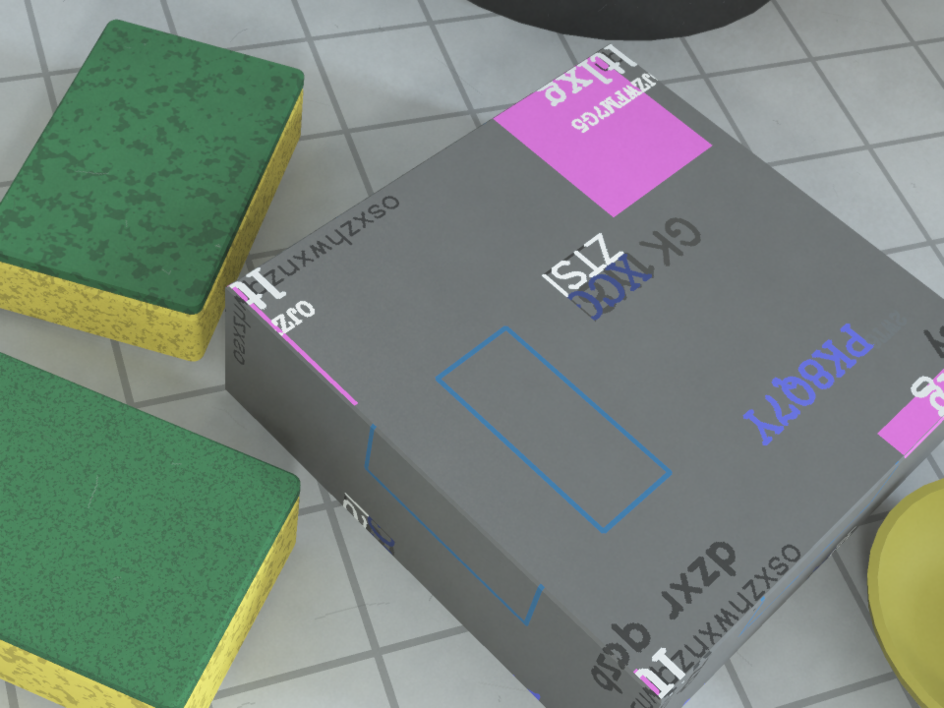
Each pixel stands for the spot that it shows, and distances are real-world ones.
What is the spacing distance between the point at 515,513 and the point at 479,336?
0.06 meters

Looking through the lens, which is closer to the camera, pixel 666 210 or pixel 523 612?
pixel 523 612

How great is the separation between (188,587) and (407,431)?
68 millimetres

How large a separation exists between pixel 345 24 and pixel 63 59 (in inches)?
4.05

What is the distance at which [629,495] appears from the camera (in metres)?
0.37

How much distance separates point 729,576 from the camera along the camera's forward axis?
36.2 centimetres

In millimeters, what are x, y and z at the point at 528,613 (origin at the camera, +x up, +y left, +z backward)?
(-66, -14, -366)

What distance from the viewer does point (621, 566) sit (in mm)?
360

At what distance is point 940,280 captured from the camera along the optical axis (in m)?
0.50

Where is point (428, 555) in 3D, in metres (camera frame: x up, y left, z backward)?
(-0.055, 0.012, -0.391)

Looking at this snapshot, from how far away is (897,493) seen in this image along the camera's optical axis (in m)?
0.45

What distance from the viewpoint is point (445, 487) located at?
36.6 centimetres

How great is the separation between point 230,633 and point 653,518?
11.2 centimetres

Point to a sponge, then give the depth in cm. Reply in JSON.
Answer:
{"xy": [148, 189], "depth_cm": 43.6}

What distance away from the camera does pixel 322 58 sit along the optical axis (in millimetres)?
522

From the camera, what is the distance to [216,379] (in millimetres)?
437

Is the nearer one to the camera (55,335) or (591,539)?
(591,539)
